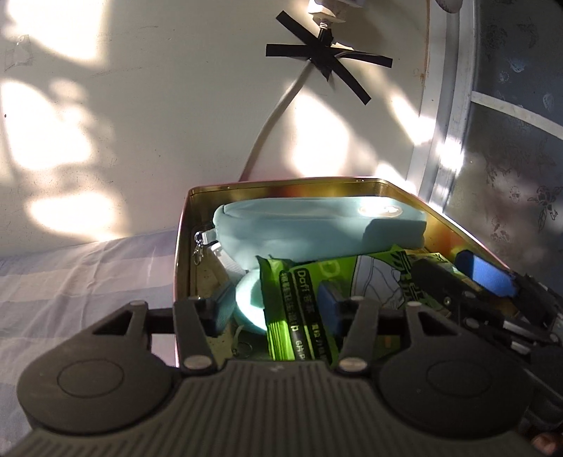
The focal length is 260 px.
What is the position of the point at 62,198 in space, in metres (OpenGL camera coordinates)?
(-0.301, 0.040, -0.281)

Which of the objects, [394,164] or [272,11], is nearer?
[272,11]

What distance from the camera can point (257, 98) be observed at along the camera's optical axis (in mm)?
329

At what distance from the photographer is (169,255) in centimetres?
31.2

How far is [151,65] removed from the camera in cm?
25.2

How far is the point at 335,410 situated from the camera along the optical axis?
0.044m

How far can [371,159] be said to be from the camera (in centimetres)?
45.9

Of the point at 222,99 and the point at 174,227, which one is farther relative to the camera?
the point at 174,227

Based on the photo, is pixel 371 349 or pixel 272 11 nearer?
pixel 371 349

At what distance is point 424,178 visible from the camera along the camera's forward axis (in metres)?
0.487

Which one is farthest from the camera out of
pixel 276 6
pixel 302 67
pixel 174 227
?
pixel 174 227

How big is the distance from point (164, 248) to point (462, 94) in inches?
23.43

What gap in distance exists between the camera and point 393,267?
185mm

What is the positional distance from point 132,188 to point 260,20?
28.9 centimetres

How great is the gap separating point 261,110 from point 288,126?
0.161 feet

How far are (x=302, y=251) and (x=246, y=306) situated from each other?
5.8cm

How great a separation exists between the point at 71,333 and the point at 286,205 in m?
0.246

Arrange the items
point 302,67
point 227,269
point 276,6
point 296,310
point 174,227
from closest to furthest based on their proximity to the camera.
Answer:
1. point 296,310
2. point 227,269
3. point 276,6
4. point 302,67
5. point 174,227

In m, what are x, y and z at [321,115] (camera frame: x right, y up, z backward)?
(0.072, 0.171, -0.377)

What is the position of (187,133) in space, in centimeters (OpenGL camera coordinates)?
(-11.5, 12.2, -31.8)

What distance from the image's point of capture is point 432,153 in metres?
0.457

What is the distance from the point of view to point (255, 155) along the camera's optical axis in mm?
372

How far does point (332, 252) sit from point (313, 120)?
0.260 metres
